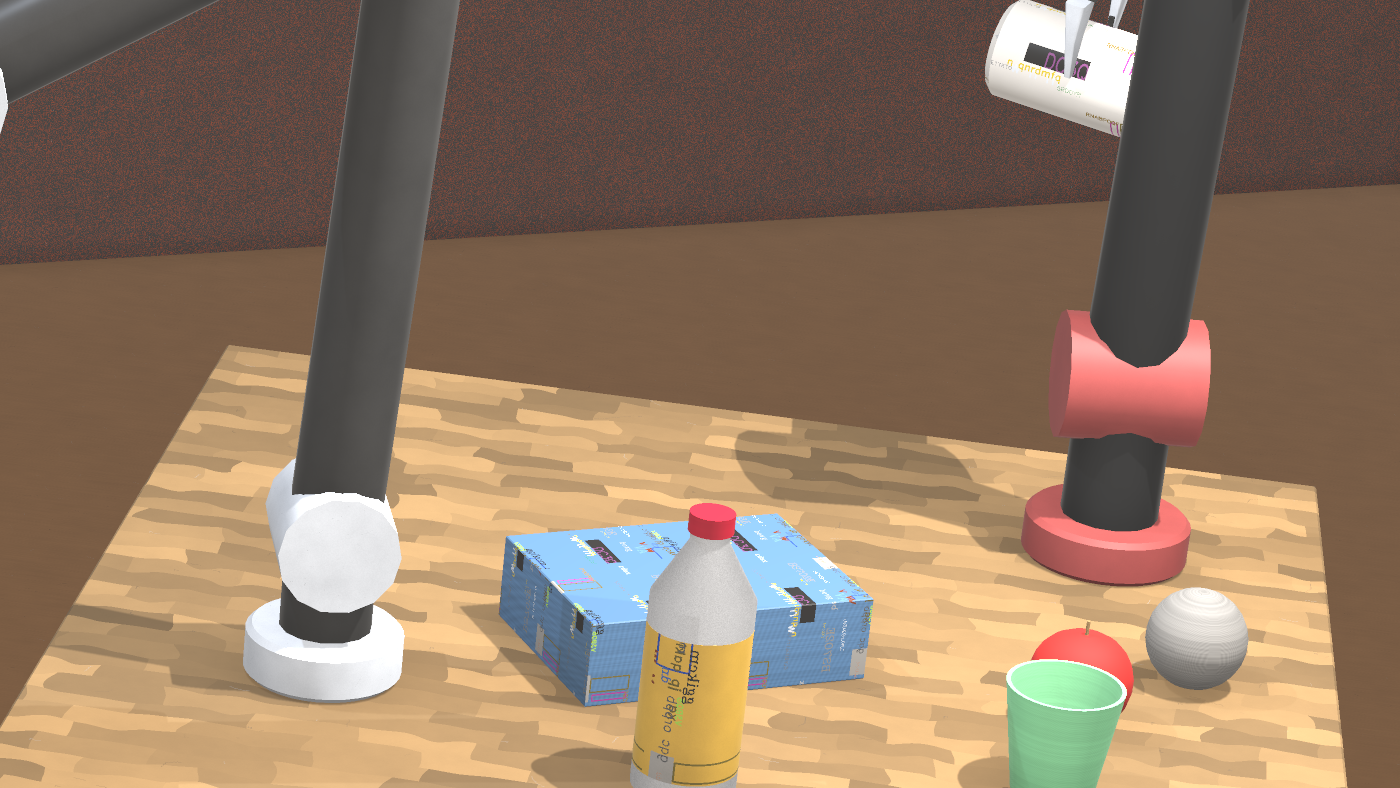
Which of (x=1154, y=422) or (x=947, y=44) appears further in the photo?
(x=947, y=44)

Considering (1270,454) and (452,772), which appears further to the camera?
(1270,454)

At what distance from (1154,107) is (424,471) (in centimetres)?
63.1

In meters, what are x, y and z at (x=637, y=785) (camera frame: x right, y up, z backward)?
(-0.041, -0.254, -2.789)

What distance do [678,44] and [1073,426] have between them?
349.3cm

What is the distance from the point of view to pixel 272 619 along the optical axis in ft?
9.510

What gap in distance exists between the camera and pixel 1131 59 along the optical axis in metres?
3.443

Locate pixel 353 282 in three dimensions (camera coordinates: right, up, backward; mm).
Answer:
(-225, 72, -2784)

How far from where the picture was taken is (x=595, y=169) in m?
6.619

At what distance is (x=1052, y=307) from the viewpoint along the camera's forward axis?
6.539 metres

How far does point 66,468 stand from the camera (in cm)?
554.6

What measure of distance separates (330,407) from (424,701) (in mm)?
217

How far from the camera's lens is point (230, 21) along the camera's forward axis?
20.530 ft

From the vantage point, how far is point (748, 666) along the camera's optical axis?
2767 mm

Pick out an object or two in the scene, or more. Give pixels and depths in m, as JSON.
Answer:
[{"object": "box", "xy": [612, 576], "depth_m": 2.959}, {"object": "jar", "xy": [1040, 66], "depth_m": 3.462}]

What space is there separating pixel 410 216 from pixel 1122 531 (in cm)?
69.5

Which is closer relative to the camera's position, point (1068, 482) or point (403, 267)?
point (403, 267)

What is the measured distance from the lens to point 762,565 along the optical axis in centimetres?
300.5
